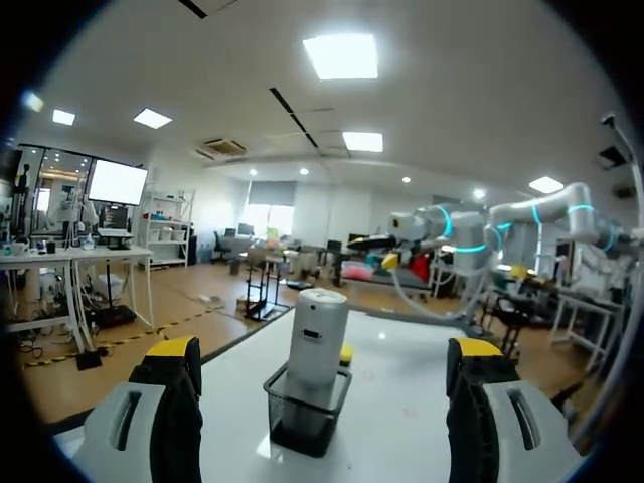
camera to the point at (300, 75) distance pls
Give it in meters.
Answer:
1.65 m.
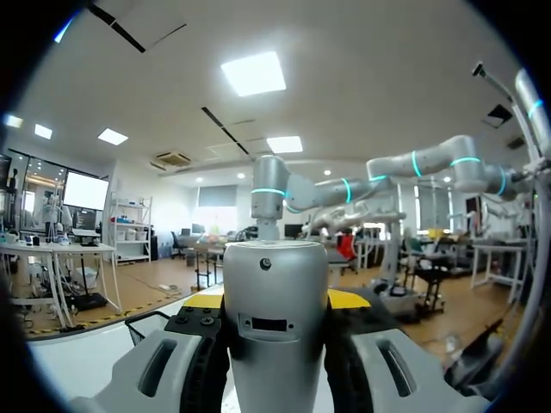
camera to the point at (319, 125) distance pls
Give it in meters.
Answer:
2.61 m.
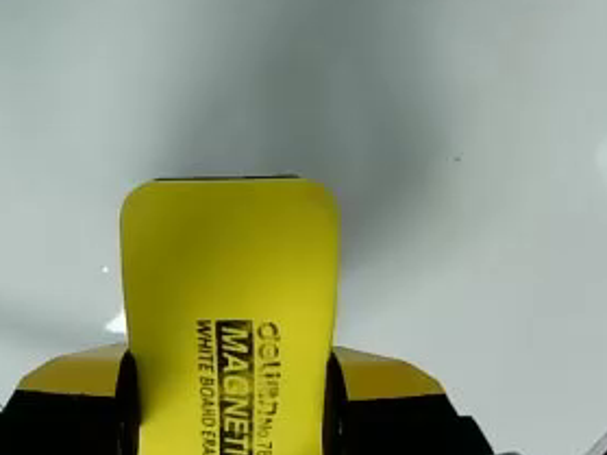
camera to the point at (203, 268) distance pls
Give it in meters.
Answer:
0.09 m.
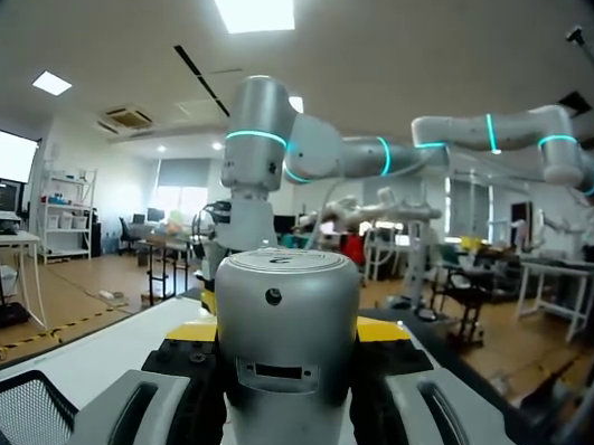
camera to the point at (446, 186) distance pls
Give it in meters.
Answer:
4.58 m.
